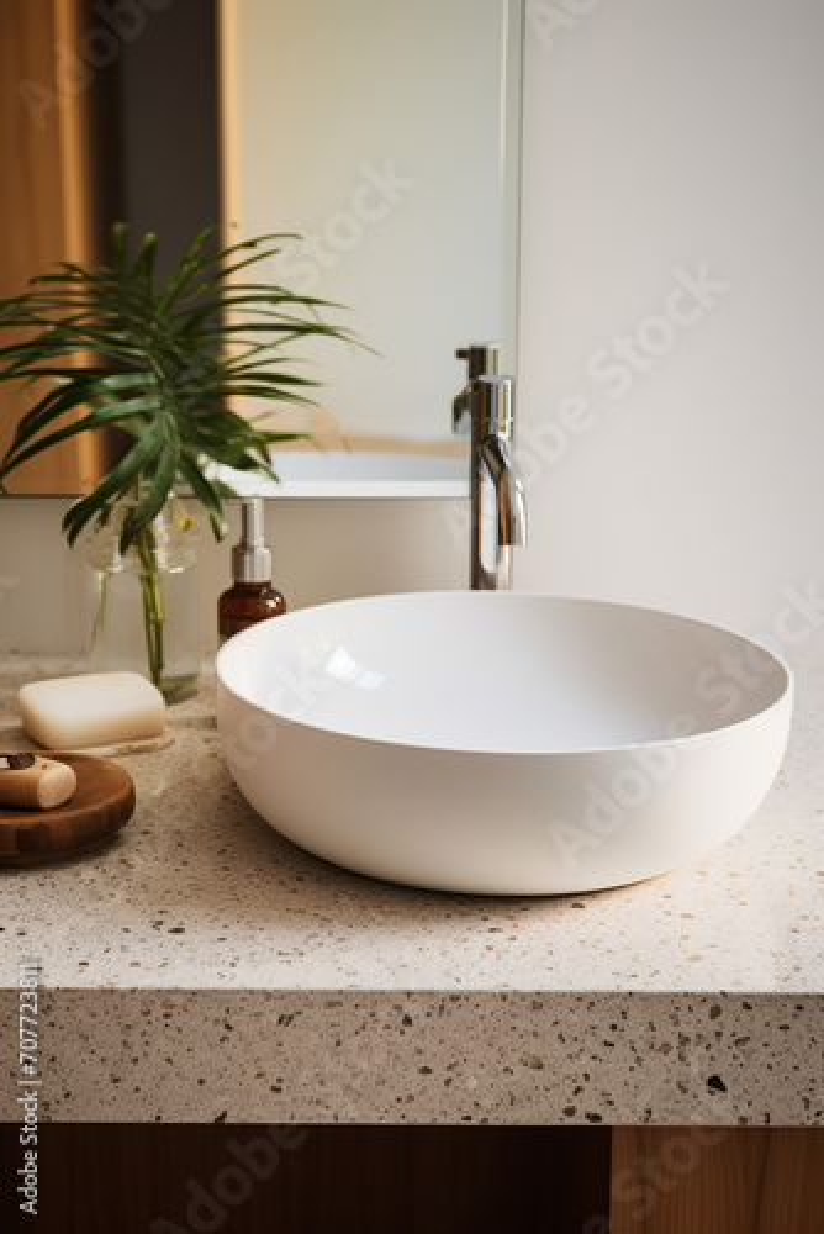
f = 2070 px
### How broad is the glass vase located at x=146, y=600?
0.09 metres

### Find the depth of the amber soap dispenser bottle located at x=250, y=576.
1.82 metres

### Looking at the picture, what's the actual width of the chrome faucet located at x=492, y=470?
0.04 metres

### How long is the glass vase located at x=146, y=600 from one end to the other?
0.18 metres

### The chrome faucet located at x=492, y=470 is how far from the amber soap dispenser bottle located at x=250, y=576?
0.23 metres

